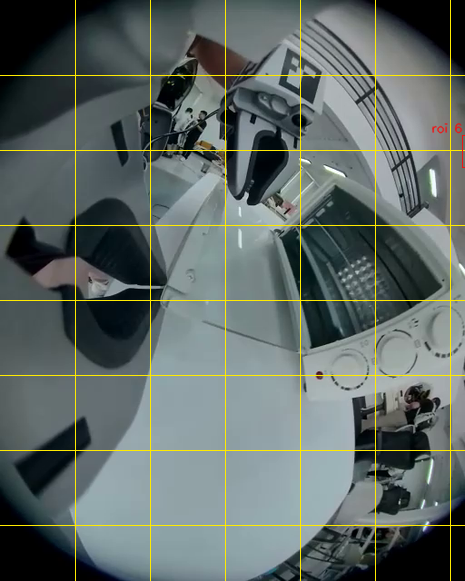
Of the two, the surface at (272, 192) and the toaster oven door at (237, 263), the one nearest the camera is the surface at (272, 192).
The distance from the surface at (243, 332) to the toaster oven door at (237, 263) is 0.136 metres.
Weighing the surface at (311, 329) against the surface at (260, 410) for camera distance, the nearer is the surface at (260, 410).
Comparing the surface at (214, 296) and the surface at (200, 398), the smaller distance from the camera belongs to the surface at (200, 398).
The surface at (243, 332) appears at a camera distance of 0.196 metres.
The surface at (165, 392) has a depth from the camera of 0.111 metres.
